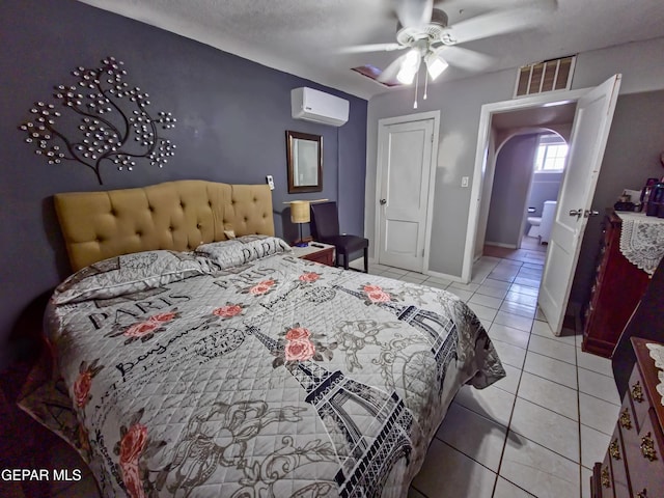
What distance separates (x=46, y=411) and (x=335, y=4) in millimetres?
2682

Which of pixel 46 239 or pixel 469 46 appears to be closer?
pixel 46 239

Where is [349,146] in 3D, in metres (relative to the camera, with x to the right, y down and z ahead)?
(0.22, -1.33, 3.51)

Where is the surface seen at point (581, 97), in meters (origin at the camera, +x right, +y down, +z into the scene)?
(2.11, -1.28, 2.28)

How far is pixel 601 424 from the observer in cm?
146

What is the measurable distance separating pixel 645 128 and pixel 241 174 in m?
3.30

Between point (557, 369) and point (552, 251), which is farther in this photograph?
point (552, 251)

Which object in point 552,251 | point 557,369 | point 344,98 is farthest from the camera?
point 344,98

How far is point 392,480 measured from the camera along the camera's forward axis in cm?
75

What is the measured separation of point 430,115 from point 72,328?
358 cm

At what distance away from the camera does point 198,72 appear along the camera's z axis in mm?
2043

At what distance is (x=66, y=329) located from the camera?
47.3 inches

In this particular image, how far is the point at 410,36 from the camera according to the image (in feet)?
5.45

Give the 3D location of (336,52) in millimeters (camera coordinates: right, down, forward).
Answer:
(39, -1632, 2242)

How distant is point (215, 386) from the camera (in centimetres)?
85

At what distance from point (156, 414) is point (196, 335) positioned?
0.37m

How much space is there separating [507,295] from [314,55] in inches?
122

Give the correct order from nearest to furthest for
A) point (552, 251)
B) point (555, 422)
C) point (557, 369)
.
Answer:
1. point (555, 422)
2. point (557, 369)
3. point (552, 251)

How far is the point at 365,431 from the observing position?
0.75 meters

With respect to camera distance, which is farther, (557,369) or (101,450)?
(557,369)

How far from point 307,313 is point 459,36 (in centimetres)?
216

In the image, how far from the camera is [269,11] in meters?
1.69

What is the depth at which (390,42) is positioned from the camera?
6.71 ft
